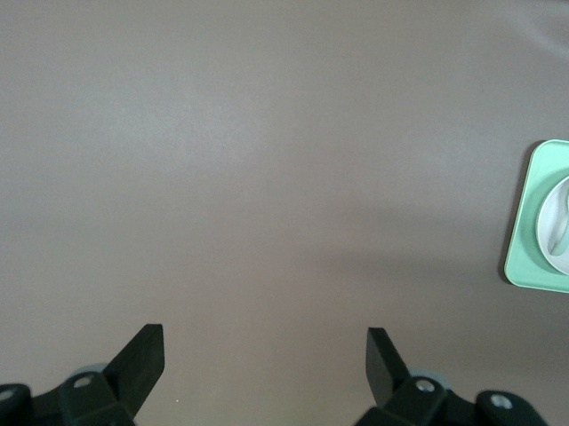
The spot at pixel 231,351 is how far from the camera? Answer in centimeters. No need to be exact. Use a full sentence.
From the lens, the spot at pixel 231,351 is about 66 cm away.
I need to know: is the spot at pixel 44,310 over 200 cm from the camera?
no
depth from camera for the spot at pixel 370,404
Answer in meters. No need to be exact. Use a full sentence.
Relative to the camera, the spot at pixel 370,404 sits at a depth of 0.67 m.
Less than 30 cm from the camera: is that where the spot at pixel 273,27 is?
no
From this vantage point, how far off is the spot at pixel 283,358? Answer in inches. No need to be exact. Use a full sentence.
The depth of the spot at pixel 283,358 is 26 in.
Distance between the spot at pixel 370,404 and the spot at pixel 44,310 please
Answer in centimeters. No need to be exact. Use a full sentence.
The distance separating the spot at pixel 370,404 and the spot at pixel 44,310 is roughly 65 cm.
